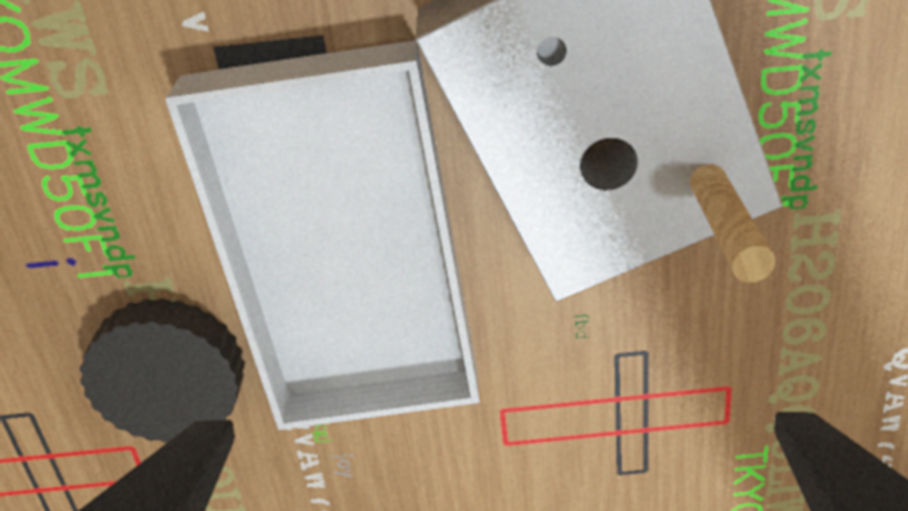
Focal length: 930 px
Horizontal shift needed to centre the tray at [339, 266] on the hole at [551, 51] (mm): 92
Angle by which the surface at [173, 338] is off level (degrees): 0
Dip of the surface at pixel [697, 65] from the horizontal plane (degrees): 0
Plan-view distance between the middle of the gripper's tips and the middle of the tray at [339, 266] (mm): 68
